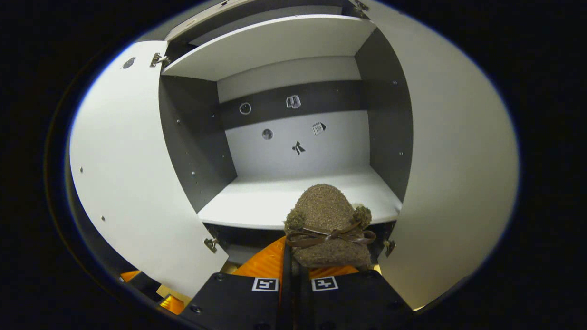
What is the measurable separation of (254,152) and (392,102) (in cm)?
46.4

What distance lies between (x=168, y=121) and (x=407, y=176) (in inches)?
20.75

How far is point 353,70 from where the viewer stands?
0.378 meters

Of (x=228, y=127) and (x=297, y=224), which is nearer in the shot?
(x=297, y=224)

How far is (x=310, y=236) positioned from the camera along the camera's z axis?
0.116 meters

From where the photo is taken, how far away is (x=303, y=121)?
0.476 metres

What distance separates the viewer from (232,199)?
15.53 inches

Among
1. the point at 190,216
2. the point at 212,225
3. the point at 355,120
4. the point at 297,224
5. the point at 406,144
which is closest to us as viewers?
the point at 297,224

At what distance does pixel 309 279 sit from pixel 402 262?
0.846 feet

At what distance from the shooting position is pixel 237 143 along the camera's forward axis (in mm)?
531

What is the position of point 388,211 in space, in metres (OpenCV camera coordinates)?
(0.185, 0.101, 0.243)

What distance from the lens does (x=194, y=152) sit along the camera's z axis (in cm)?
35.4

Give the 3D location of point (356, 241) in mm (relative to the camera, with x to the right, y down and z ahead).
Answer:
(51, 69, 100)

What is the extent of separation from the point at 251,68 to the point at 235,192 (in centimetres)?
48.1

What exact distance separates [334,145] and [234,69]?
454 mm

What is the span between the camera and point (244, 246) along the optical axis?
1.387 feet

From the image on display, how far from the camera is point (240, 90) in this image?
45.3cm

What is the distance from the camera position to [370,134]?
44.1 centimetres

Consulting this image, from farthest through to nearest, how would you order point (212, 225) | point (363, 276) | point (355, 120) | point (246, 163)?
point (246, 163) > point (355, 120) > point (212, 225) > point (363, 276)

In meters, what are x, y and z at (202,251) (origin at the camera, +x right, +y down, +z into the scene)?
(-0.235, 0.249, 0.281)

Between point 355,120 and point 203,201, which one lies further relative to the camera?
point 355,120

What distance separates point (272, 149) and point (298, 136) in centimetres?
10.5
